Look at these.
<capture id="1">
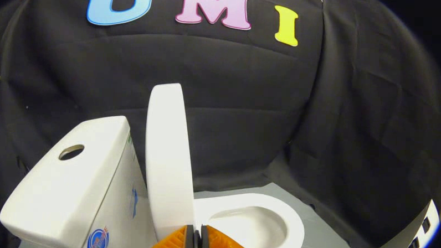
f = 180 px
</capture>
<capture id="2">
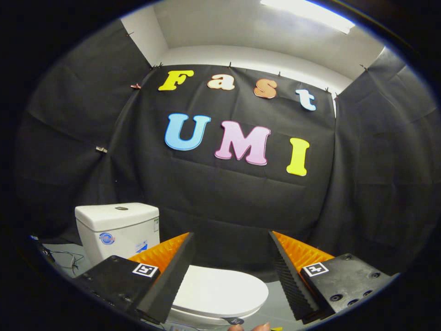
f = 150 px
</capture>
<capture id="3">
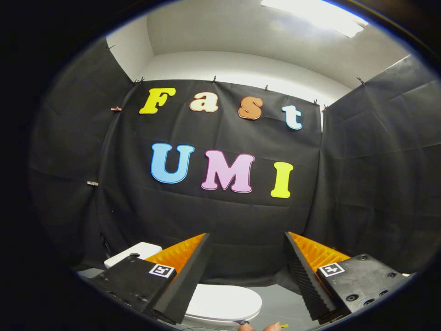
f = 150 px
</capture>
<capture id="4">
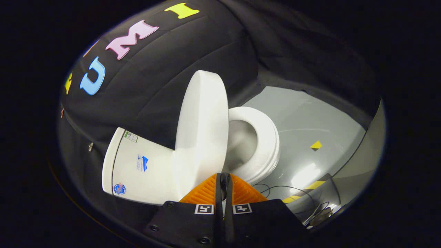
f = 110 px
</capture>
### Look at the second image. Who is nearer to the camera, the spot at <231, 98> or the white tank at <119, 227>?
the white tank at <119, 227>

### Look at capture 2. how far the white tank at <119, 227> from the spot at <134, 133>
approximately 37.0 in

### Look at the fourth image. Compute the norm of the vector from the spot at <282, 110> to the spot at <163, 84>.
approximately 32.7 in

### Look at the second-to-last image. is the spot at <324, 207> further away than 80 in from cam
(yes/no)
no

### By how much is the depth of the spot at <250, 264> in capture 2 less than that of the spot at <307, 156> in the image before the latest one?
9.9 in

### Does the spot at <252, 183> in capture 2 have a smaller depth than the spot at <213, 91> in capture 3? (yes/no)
yes

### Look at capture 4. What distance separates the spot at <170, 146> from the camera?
approximately 40.0 in

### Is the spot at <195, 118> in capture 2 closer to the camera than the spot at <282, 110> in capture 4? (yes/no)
no

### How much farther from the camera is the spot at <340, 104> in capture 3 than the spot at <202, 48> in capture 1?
7.2 in

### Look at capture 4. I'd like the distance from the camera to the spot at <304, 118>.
approximately 23.0 in

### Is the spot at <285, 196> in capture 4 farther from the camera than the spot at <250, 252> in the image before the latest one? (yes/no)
no

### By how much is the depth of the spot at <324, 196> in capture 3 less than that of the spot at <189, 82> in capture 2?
7.5 in

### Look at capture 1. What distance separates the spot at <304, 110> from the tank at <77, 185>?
approximately 46.5 in

